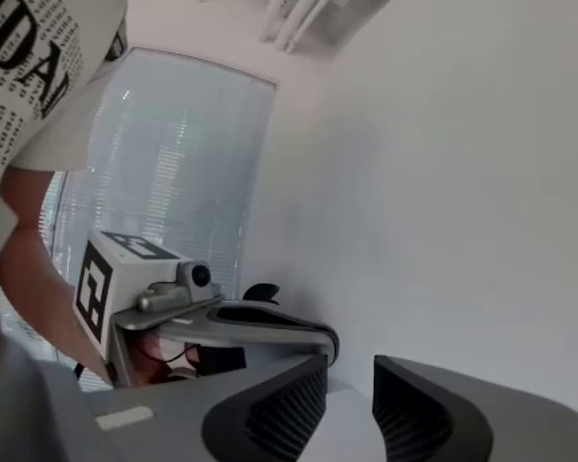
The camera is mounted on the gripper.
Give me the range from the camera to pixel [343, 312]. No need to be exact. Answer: 0.7 m.
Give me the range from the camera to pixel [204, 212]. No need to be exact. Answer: 1.2 m.
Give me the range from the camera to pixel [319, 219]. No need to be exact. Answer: 1.0 m.
